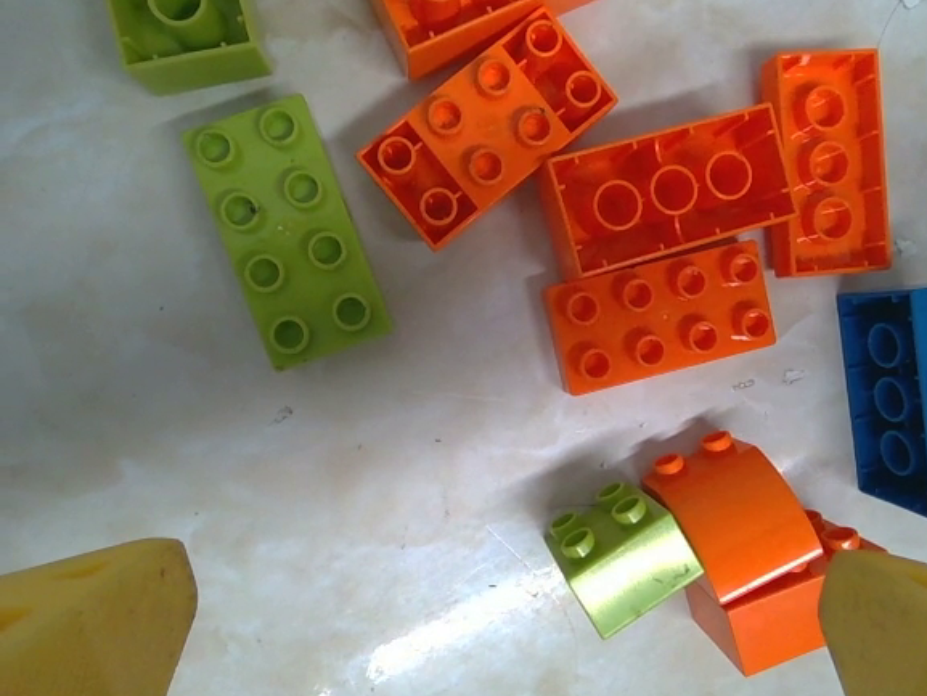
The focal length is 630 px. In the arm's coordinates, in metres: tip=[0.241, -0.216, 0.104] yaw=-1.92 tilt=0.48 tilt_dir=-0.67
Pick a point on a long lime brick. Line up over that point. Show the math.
Long lime brick: at (289, 229)
Where the gripper would land: (457, 463)
Gap right in the picture: about -0.043 m
Gap up in the picture: about 0.063 m
Picture right, in the arm's axes = (cos(yaw), sin(yaw)) = (cos(-1.92), sin(-1.92)) = (-0.342, -0.940)
Picture up, in the arm's axes = (-sin(yaw), cos(yaw)) = (0.940, -0.342)
Move = gap right * picture right + gap up * picture up = -0.043 * (-0.342, -0.940) + 0.063 * (0.940, -0.342) = (0.074, 0.019) m
Goal = tip + move = (0.241, -0.216) + (0.074, 0.019) = (0.315, -0.197) m
Length of the move = sqrt(0.074^2 + 0.019^2) = 0.076 m
Lined up before the move (within 0.02 m)? 0.076 >= 0.02, so no
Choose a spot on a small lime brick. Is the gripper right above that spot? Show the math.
Small lime brick: at (624, 556)
Where the gripper would land: (457, 463)
Gap right in the picture: about 0.040 m
Gap up in the picture: about -0.019 m
Picture right, in the arm's axes = (cos(yaw), sin(yaw)) = (cos(-1.92), sin(-1.92)) = (-0.342, -0.940)
Picture up, in the arm's axes = (-sin(yaw), cos(yaw)) = (0.940, -0.342)
Move = gap right * picture right + gap up * picture up = 0.040 * (-0.342, -0.940) + (-0.019) * (0.940, -0.342) = (-0.032, -0.031) m
Goal = tip + move = (0.241, -0.216) + (-0.032, -0.031) = (0.209, -0.247) m
Length of the move = sqrt((-0.032)^2 + (-0.031)^2) = 0.045 m
Lined up (within 0.02 m)? 0.045 >= 0.02, so no
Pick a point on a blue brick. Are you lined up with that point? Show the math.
Blue brick: at (916, 397)
Where the gripper would land: (457, 463)
Gap right in the picture: about 0.126 m
Gap up in the picture: about 0.019 m
Picture right, in the arm's axes = (cos(yaw), sin(yaw)) = (cos(-1.92), sin(-1.92)) = (-0.342, -0.940)
Picture up, in the arm's axes = (-sin(yaw), cos(yaw)) = (0.940, -0.342)
Move = gap right * picture right + gap up * picture up = 0.126 * (-0.342, -0.940) + 0.019 * (0.940, -0.342) = (-0.025, -0.125) m
Goal = tip + move = (0.241, -0.216) + (-0.025, -0.125) = (0.216, -0.341) m
Length of the move = sqrt((-0.025)^2 + (-0.125)^2) = 0.127 m
Lined up (within 0.02 m)? 0.127 >= 0.02, so no
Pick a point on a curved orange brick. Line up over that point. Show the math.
Curved orange brick: at (736, 510)
Where the gripper would land: (457, 463)
Gap right in the picture: about 0.071 m
Gap up in the picture: about -0.009 m
Picture right, in the arm's axes = (cos(yaw), sin(yaw)) = (cos(-1.92), sin(-1.92)) = (-0.342, -0.940)
Picture up, in the arm's axes = (-sin(yaw), cos(yaw)) = (0.940, -0.342)
Move = gap right * picture right + gap up * picture up = 0.071 * (-0.342, -0.940) + (-0.009) * (0.940, -0.342) = (-0.033, -0.064) m
Goal = tip + move = (0.241, -0.216) + (-0.033, -0.064) = (0.208, -0.280) m
Length of the move = sqrt((-0.033)^2 + (-0.064)^2) = 0.072 m
Lined up before the move (within 0.02 m)? 0.072 >= 0.02, so no
